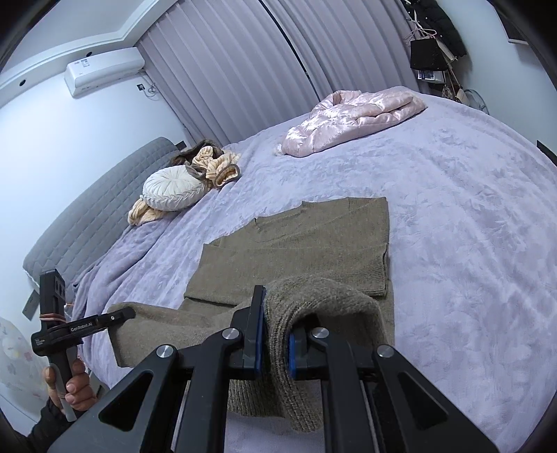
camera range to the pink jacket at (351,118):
61.0 cm.
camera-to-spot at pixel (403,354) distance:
16.5 cm.
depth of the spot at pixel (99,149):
120.1 cm.
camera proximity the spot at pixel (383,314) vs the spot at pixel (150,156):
The spot at pixel (383,314).
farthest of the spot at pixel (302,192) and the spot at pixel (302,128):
The spot at pixel (302,128).
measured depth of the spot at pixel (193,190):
93.4 cm.
